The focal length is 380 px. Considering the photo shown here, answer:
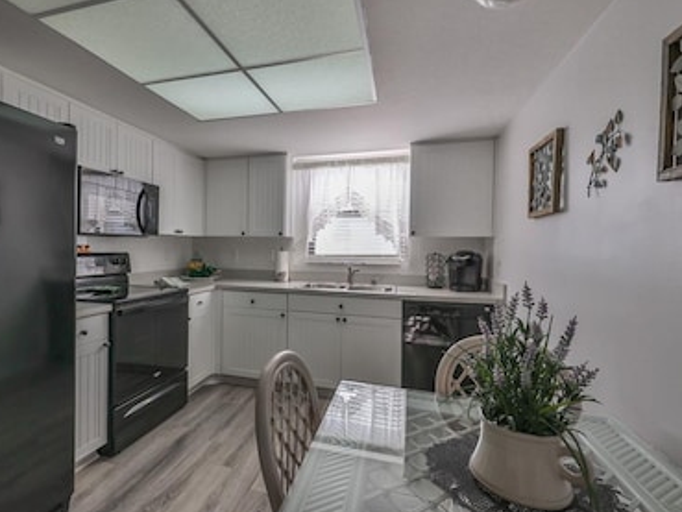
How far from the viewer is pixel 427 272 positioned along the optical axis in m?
3.64

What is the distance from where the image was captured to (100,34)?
1475mm

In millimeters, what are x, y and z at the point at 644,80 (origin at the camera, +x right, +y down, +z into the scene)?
(887, -536, 1332)

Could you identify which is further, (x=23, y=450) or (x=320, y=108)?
(x=320, y=108)

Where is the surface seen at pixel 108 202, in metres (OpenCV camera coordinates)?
(-1.63, -0.37, 2.40)

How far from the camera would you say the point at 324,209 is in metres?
3.84

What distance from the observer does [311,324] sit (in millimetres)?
3201

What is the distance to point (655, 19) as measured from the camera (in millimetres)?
1284

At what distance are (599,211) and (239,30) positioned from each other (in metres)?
1.56

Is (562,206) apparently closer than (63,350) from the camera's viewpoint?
No

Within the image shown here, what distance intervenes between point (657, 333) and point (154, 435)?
2546 millimetres

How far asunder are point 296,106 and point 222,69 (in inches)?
25.4

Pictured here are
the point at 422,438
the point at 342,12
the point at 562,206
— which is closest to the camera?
the point at 422,438

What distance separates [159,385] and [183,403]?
0.39 meters

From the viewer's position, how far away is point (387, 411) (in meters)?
1.30

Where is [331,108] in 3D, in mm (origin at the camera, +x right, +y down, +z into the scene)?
(-105, -967, 2518)

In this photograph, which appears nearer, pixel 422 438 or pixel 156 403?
pixel 422 438

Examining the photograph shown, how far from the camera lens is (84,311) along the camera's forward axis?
177 centimetres

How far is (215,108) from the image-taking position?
2364 millimetres

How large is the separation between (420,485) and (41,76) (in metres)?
2.51

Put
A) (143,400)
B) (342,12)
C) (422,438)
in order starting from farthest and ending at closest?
(143,400), (342,12), (422,438)

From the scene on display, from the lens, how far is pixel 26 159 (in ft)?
4.17

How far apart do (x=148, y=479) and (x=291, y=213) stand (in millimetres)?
2523
